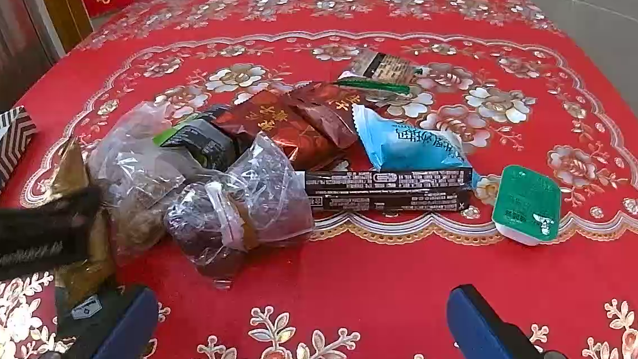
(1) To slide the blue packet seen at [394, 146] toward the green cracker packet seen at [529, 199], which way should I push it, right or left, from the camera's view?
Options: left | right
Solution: right
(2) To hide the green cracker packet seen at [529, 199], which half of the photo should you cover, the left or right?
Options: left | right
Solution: right
